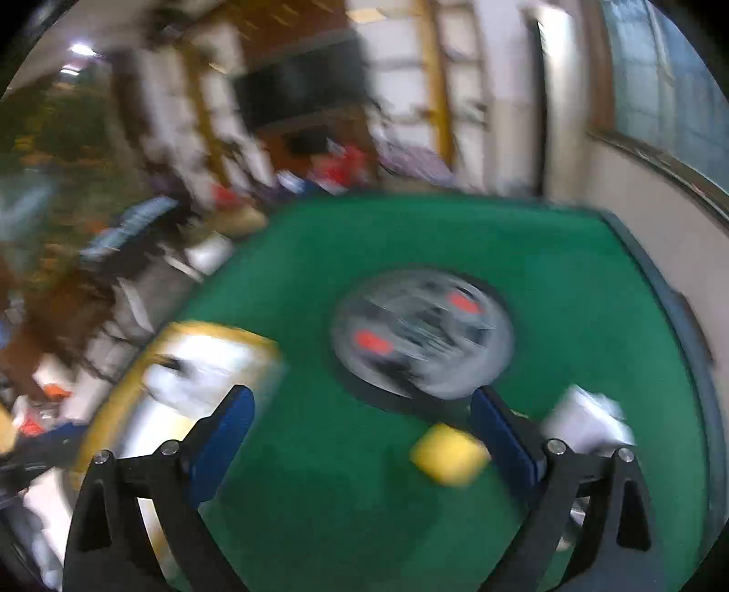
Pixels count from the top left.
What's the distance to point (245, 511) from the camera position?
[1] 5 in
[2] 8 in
[2]
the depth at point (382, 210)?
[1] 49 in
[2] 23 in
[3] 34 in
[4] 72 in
[2]
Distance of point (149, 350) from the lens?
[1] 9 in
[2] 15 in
[2]
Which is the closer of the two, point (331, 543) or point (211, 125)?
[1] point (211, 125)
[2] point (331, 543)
[2]
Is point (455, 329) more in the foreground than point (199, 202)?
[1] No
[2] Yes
[2]
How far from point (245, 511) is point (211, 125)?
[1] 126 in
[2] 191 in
[1]
